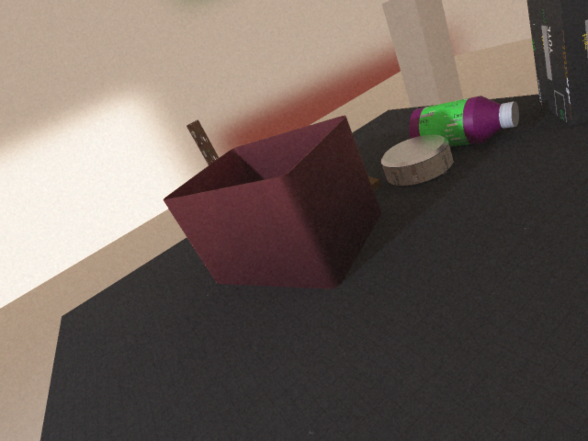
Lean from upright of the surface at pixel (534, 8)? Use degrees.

0°

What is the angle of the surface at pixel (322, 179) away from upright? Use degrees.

0°

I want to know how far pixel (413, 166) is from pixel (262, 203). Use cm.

21.0 centimetres

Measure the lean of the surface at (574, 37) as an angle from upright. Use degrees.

0°

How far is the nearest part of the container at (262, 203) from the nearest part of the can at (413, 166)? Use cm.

5.0 centimetres

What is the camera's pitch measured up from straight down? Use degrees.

66°

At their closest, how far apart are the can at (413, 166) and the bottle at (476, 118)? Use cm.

0.4 centimetres

